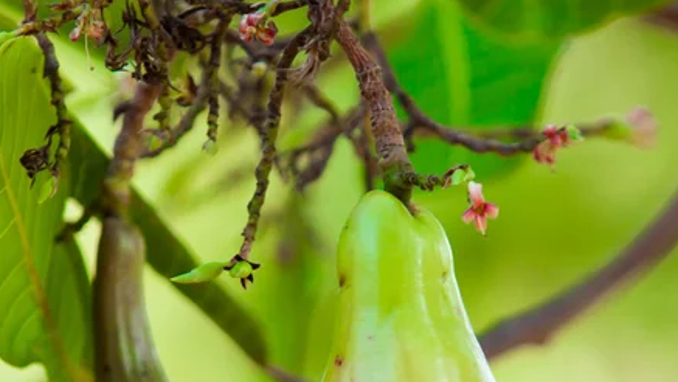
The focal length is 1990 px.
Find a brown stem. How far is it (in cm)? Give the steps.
Pixel: (127, 151)
Opposite edges: (109, 215), (146, 84)
Size in the image = √((146 - 109)² + (215 - 84)²) = 136 px
Physical size ≈ 2.7 cm
Distance from the camera = focal length × physical size / size in the image = 1990 × 2.7 / 136 = 39.5 cm
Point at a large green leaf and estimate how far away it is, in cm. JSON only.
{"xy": [151, 227], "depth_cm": 42.9}
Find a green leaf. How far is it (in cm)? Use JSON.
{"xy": [16, 227], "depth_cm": 38.3}
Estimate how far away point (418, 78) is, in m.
0.565
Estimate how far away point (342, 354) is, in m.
0.336
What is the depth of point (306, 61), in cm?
33.2
